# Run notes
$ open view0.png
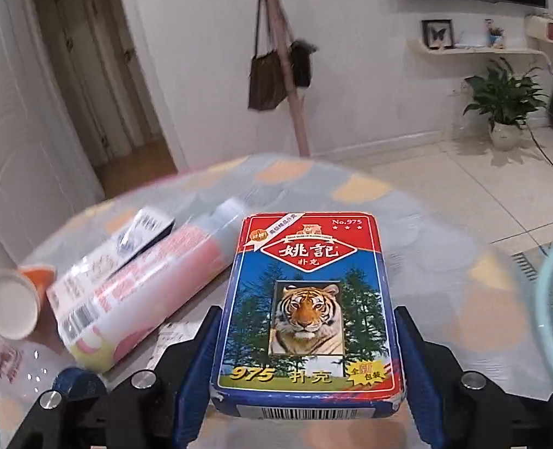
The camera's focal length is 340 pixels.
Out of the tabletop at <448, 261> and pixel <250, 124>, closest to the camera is the tabletop at <448, 261>.
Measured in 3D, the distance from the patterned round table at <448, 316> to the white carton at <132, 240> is 24.7 centimeters.
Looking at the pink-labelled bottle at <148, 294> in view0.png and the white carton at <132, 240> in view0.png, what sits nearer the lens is the pink-labelled bottle.
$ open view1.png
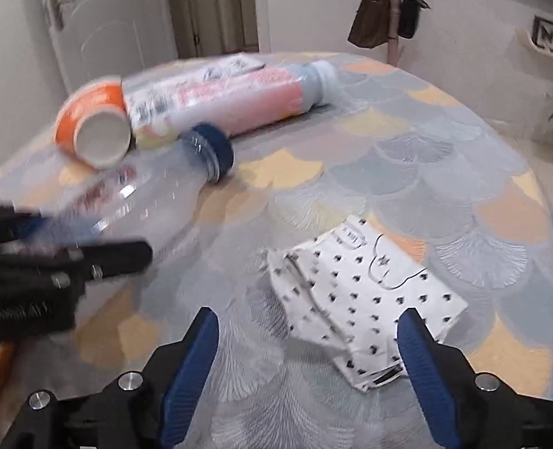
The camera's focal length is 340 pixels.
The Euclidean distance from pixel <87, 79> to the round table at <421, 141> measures 169.0 centimeters.
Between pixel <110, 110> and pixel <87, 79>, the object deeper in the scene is pixel <87, 79>.
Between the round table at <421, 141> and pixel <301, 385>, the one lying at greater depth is the round table at <421, 141>.
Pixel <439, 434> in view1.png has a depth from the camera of 6.5 centimeters.
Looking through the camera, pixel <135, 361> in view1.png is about 14.2 centimeters away.
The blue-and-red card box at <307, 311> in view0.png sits 10.7 centimeters from the camera.
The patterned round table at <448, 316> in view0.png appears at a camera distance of 17.8 centimeters.
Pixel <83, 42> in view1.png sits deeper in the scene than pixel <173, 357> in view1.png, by 117.9 centimeters.
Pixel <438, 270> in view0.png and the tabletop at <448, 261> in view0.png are 1.1 centimeters apart.
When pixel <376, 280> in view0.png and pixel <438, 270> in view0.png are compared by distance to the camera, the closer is pixel <376, 280> in view0.png.
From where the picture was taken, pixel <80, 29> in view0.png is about 232.1 centimeters away.
